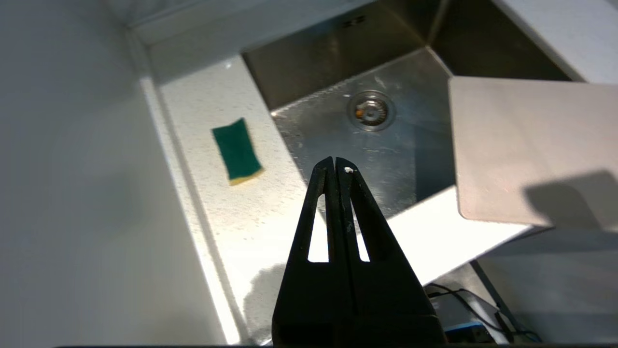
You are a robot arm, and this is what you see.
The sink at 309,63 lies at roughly 0.702 metres from the camera.
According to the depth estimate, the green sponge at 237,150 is 0.478 metres from the camera.
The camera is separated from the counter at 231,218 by 0.461 metres.
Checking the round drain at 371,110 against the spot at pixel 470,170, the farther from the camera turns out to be the round drain at 371,110.
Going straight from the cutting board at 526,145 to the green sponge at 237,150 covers 0.441 metres.
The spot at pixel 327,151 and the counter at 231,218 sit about 0.357 metres from each other.
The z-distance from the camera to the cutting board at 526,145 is 0.477 metres.
